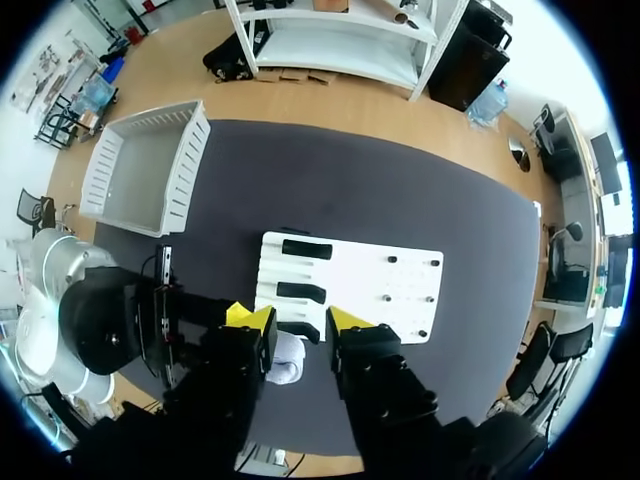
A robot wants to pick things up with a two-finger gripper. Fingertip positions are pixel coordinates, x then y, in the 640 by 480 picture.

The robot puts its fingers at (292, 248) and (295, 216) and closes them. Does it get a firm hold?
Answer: No

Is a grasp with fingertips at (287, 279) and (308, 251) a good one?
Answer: No

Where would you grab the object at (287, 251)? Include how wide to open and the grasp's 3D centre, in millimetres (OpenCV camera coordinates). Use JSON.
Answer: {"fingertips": [[305, 264], [309, 235]], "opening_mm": 42, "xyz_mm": [-1, 24, 304]}

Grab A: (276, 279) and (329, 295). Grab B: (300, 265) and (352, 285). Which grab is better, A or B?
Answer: A

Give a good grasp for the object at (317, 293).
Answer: [[299, 303], [303, 275]]

